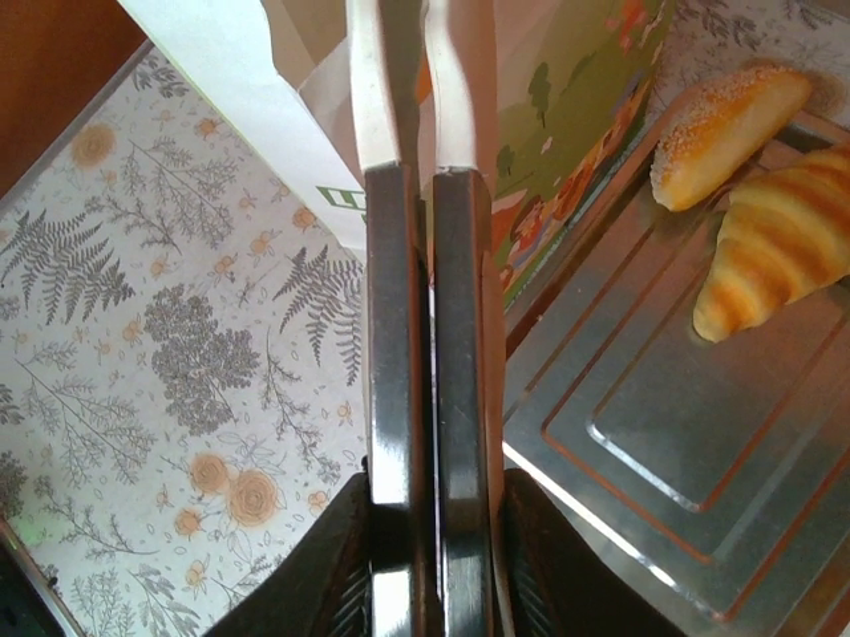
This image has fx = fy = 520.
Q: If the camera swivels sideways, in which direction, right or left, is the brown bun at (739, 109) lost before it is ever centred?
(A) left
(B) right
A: A
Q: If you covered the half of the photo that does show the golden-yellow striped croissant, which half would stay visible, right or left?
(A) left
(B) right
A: A
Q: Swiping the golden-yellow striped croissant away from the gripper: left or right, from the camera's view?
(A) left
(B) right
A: B
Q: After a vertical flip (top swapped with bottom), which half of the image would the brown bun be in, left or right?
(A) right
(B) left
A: A
